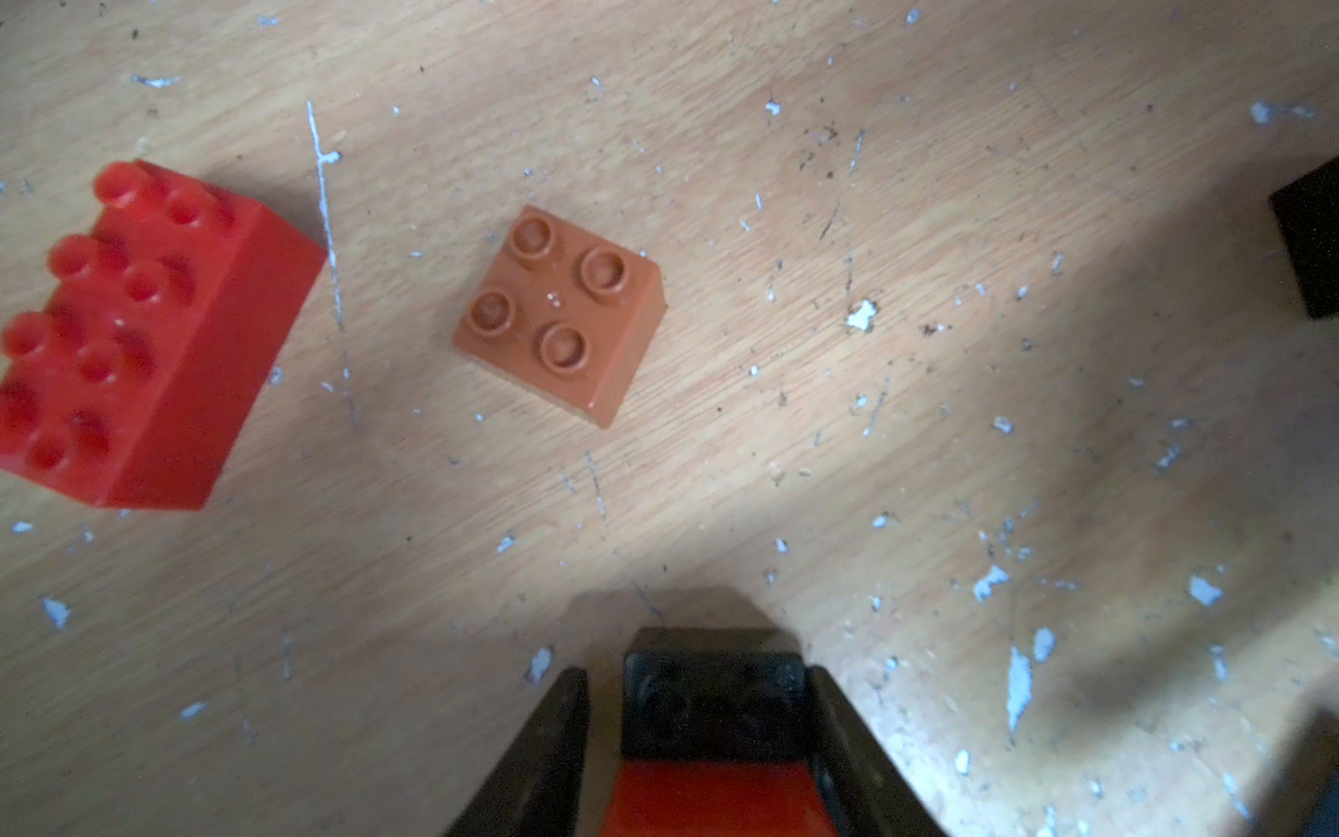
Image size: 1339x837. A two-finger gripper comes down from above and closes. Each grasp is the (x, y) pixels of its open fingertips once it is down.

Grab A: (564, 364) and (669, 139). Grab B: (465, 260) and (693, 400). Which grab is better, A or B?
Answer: B

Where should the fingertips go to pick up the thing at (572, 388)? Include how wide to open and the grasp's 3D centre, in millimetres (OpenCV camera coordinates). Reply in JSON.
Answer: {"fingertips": [[467, 276], [683, 386]], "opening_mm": 54, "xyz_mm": [-25, -19, 104]}

